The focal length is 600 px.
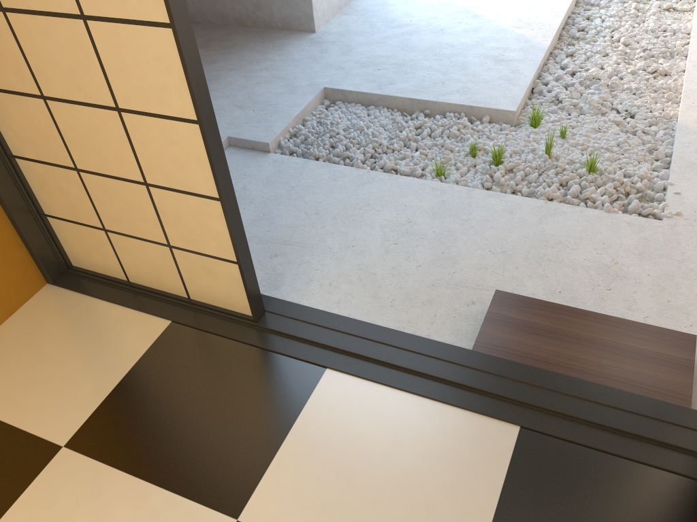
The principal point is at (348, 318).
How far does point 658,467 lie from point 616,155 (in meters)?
1.95

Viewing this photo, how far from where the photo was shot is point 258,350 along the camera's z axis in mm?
2157

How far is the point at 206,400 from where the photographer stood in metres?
2.02

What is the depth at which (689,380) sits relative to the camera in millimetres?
1953

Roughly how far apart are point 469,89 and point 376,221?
51.2 inches

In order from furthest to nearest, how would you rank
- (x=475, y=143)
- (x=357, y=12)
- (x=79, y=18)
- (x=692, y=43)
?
(x=357, y=12)
(x=692, y=43)
(x=475, y=143)
(x=79, y=18)

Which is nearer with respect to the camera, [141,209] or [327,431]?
[327,431]

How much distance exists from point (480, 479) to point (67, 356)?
60.1 inches

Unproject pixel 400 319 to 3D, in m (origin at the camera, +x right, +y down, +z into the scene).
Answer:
(0.21, 0.01, 2.39)

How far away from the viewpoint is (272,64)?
4.05 m

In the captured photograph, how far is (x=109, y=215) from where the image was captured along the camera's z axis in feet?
7.13

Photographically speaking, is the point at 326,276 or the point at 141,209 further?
the point at 326,276

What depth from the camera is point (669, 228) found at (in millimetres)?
2641

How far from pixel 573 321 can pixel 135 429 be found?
5.12 feet

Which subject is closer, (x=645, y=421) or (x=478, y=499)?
(x=478, y=499)

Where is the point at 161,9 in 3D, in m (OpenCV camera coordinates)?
(-0.46, -0.76, 1.48)

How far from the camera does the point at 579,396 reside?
1.88 meters

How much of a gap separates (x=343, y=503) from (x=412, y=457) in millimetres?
250

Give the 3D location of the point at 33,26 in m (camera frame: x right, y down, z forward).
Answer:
(-0.89, -0.82, 1.69)

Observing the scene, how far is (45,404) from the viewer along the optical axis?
206cm

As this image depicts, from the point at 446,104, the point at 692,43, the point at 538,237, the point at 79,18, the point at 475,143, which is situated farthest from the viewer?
the point at 692,43

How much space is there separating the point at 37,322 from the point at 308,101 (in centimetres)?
209

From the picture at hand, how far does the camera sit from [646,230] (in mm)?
2643
